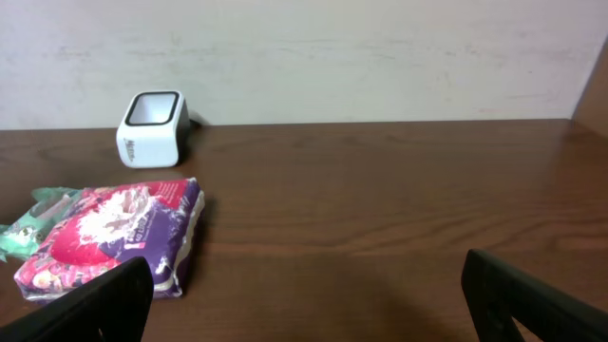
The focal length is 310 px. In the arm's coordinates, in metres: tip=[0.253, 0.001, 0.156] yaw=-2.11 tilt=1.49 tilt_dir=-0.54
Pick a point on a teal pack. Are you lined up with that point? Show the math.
Teal pack: pixel (24, 234)
Going straight down, the gripper lands: below the image
Gap right in the image ~ -0.263 m
Gap up in the image ~ 0.154 m
Image right, in the arm's axes = (cos(yaw), sin(yaw)) = (cos(-2.11), sin(-2.11)) = (-0.513, -0.858)
Image up, in the arm's axes = (-sin(yaw), cos(yaw)) = (0.858, -0.513)
Move = gap right * image right + gap up * image up = -0.263 * (-0.513, -0.858) + 0.154 * (0.858, -0.513) = (0.267, 0.147) m
New position = tip + move = (0.253, 0.001) + (0.267, 0.147) = (0.520, 0.148) m
Distance to move = sqrt(0.267**2 + 0.147**2) = 0.305 m
Lined up (within 0.02 m)? 0.305 >= 0.02, so no
